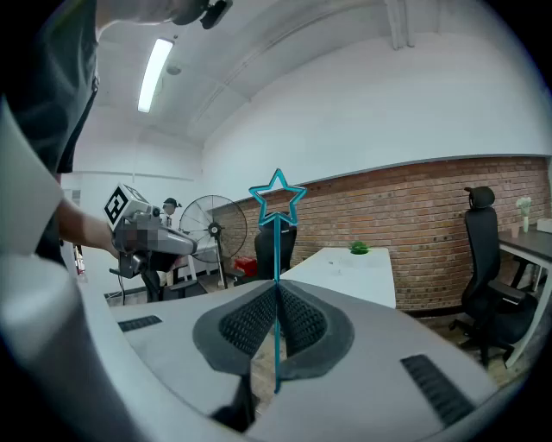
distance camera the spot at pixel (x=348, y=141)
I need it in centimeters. 98.2 cm
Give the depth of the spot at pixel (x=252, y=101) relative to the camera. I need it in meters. 1.709 m
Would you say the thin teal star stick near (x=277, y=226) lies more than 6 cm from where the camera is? yes
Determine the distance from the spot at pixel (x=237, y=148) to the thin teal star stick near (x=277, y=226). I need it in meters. 2.261 m
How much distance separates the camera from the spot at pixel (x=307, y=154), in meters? 1.238 m
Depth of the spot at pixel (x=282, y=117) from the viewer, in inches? 54.5 in
